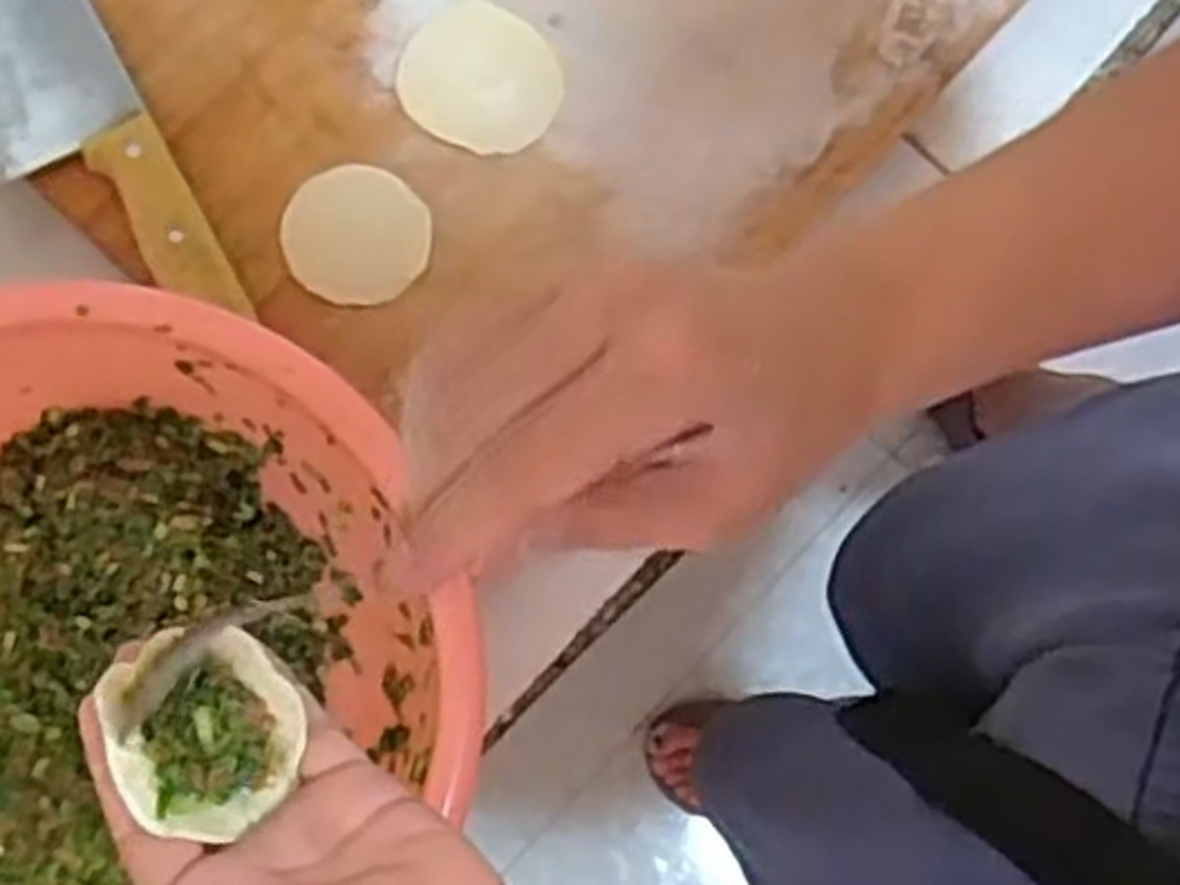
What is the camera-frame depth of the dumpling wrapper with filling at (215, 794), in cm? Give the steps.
Edge pixels: (226, 622), (226, 847)
Actual size across the line of sight ≈ 6.2 cm
Size in pixels = 847 − 622 = 225 px
Focal length ≈ 1370 px
Depth = focal length × actual size ÷ size in pixels = 1370 × 6.2 ÷ 225 = 37.8 cm
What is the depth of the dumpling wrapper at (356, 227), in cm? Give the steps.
Edge pixels: (279, 236), (433, 236)
Actual size across the line of sight ≈ 6.5 cm
Size in pixels = 433 − 279 = 154 px
Depth = focal length × actual size ÷ size in pixels = 1370 × 6.5 ÷ 154 = 57.8 cm
